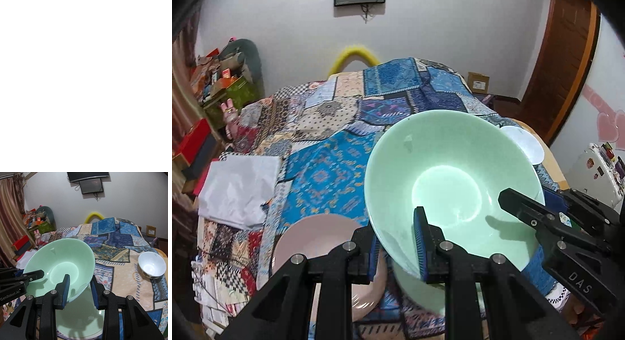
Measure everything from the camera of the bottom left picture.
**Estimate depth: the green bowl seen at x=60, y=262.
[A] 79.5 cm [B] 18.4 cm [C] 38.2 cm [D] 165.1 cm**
B

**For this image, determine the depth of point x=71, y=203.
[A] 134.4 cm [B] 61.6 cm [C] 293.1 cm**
A

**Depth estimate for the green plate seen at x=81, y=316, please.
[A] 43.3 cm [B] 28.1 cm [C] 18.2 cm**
C

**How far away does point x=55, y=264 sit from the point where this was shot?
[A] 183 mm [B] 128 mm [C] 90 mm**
A

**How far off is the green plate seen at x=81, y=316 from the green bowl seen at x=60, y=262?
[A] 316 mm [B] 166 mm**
B

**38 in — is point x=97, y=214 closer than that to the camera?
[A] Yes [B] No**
B

